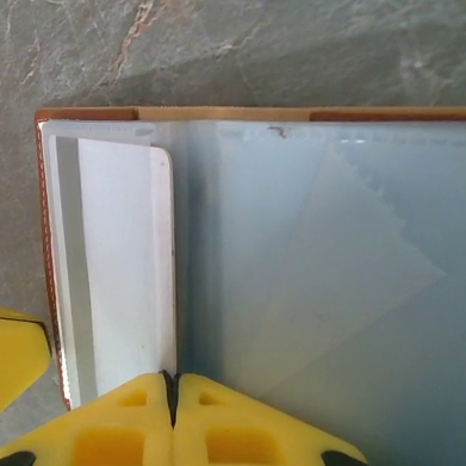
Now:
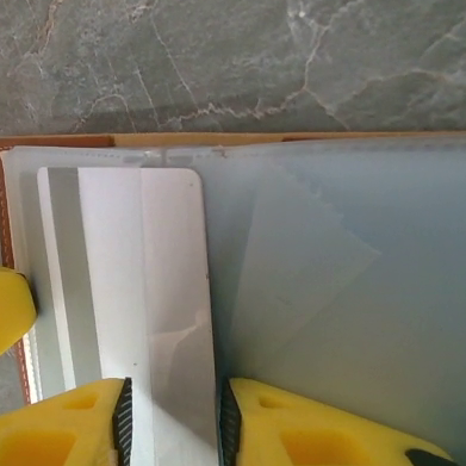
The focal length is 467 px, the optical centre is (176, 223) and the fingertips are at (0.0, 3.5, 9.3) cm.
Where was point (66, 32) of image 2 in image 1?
[140, 67]
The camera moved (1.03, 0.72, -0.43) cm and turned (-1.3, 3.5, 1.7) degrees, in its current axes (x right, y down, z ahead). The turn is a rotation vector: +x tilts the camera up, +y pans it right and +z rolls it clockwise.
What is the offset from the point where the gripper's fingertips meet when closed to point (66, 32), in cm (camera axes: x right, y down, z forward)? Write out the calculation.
Same point in image 1: (140, 67)
Lens distortion: small
Corrected for the turn = (140, 67) rotated by (1.3, -3.5, -1.7) degrees = (106, 56)
Parallax in x = 106 - 66 = 40 px
Pixels from centre = 106 - 176 = -70 px
Depth = (focal length × move right - pixels from centre × move ahead) / parallax = (467 × 1.03 - (-70) × (-0.43)) / 40 = (481.01 - 30.1) / 40 = 450.91 / 40 = 11.3 cm
Right of the camera = (x - centre x) × depth / focal length = (66 - 176) × 11.3 / 467 = -2.7 cm
Down from the camera = (y - centre y) × depth / focal length = (32 - 223) × 11.3 / 467 = -4.6 cm
Offset = (right, down, depth) - fingertips = (-2.7, -4.6, 11.3) - (0.0, 3.5, 9.3) = (-2.7, -8.1, 2.0) cm
If I closed now, would that point be between the fingertips? no
